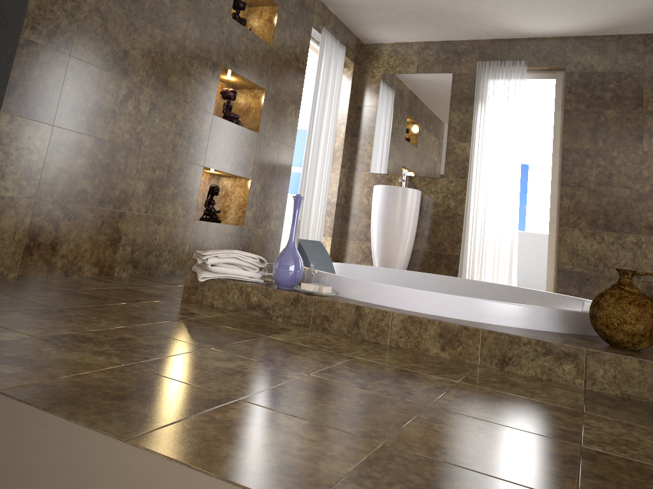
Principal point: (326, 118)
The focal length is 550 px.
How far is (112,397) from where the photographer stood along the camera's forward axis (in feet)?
3.61

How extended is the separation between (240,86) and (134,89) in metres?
1.30

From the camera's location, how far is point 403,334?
2.06m

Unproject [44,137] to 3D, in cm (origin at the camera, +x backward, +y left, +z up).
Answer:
(-262, 134, -9)

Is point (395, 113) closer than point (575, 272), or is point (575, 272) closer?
point (575, 272)

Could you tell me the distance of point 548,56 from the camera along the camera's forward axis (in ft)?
17.2

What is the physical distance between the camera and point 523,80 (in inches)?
207

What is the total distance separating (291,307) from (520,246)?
229 inches

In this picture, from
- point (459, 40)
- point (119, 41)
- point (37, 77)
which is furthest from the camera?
point (459, 40)

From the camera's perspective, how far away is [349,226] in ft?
18.6

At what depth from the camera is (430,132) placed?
218 inches

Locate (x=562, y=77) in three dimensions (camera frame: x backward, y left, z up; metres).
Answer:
(-5.24, -2.24, 0.38)

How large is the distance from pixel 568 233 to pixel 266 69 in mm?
2964

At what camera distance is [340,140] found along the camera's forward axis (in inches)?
225

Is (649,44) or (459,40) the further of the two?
(459,40)

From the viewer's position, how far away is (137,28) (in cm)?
312

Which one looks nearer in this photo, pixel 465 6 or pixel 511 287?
pixel 511 287

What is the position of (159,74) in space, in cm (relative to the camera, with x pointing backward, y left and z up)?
(-328, 100, 26)

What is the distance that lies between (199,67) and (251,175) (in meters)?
1.00

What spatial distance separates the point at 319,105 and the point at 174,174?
192 centimetres

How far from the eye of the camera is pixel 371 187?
5674 mm

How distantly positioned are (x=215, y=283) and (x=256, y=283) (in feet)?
0.60

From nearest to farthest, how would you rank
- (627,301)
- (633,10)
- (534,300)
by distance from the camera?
(627,301) < (534,300) < (633,10)
